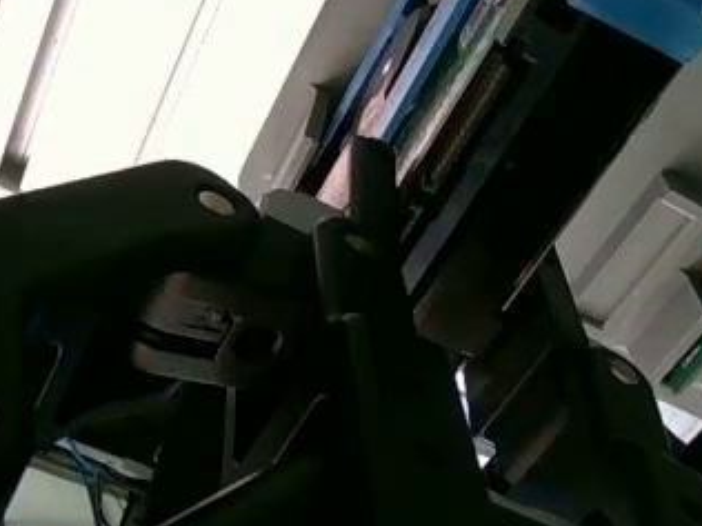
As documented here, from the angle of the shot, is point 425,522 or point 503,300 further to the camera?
point 503,300

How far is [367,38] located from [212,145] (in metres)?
0.064

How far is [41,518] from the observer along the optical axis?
1.375m

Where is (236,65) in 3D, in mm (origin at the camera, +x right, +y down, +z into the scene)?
(-35, -61, 277)

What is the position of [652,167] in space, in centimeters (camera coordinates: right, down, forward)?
(9.6, -3.0, 27.7)

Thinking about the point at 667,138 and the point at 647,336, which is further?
the point at 647,336

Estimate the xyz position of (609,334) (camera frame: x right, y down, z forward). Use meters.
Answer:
(0.089, 0.025, 0.299)

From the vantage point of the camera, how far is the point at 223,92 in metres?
0.281

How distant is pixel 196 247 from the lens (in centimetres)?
10.4

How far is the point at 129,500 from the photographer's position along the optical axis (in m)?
1.260

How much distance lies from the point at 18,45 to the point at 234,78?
68 millimetres

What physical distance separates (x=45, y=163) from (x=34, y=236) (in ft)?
0.717

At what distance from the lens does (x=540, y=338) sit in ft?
0.426

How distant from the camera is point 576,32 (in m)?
0.116

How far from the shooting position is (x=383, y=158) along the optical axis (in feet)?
0.472

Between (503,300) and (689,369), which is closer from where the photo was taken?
(503,300)

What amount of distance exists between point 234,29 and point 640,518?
216 mm

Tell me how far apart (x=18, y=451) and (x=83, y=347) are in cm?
3.1

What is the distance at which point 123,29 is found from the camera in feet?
0.897

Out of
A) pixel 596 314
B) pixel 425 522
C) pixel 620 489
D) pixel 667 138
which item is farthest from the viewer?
pixel 596 314

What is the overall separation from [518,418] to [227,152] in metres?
0.186

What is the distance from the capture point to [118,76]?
0.281 m

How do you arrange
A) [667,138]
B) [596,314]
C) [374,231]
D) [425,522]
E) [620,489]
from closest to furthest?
[425,522] → [620,489] → [374,231] → [667,138] → [596,314]
